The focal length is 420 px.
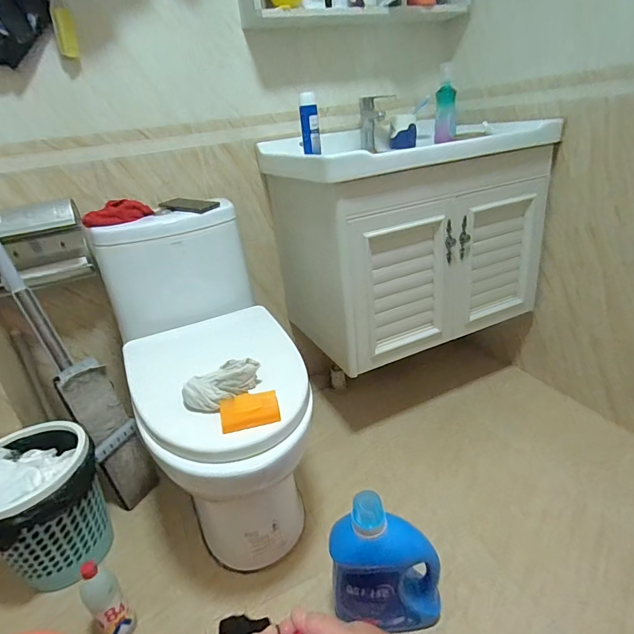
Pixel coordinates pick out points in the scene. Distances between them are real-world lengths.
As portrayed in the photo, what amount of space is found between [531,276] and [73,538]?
1.320 m

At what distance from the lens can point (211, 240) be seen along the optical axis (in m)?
1.020

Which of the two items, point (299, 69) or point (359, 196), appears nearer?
point (359, 196)

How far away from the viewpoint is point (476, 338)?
1431mm

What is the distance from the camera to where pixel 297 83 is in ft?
3.758

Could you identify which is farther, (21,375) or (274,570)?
(21,375)

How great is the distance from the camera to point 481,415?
4.075 feet

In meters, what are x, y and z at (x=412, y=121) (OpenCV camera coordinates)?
(0.282, -0.576, 1.225)

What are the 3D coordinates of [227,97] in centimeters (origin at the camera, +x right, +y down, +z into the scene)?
(-23.9, -58.5, 111.1)

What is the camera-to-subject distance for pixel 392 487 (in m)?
1.040

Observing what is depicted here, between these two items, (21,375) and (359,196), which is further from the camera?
(21,375)

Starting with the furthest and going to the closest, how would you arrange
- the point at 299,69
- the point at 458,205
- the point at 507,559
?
the point at 299,69
the point at 458,205
the point at 507,559

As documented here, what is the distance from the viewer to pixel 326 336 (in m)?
1.134

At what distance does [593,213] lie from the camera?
1.041 m

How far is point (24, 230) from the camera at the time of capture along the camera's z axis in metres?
0.904

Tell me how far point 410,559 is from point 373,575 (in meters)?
0.071

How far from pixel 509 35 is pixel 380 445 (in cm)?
116.2

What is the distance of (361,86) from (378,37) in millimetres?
126

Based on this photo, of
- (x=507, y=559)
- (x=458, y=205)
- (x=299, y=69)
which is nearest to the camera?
(x=507, y=559)

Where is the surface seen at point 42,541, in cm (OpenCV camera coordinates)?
(-55.1, 45.2, 83.6)

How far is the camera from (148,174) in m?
1.090

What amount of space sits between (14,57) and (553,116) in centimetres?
125.1

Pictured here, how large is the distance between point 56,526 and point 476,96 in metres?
1.514
